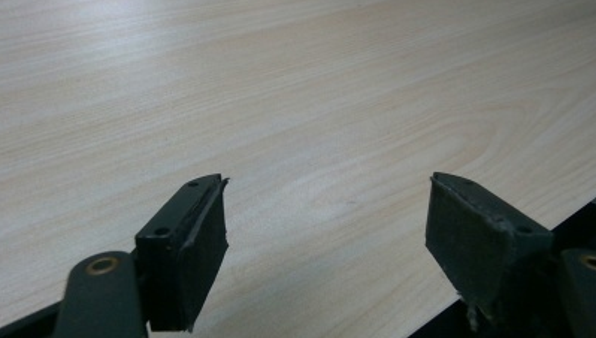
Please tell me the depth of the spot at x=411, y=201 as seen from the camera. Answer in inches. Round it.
6 inches
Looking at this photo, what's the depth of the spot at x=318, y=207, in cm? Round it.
15 centimetres
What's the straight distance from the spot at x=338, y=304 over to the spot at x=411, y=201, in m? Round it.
0.06 metres
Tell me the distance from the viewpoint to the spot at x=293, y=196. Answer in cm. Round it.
15 centimetres
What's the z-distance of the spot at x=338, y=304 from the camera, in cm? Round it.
13 centimetres
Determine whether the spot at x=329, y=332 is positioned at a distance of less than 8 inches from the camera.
yes
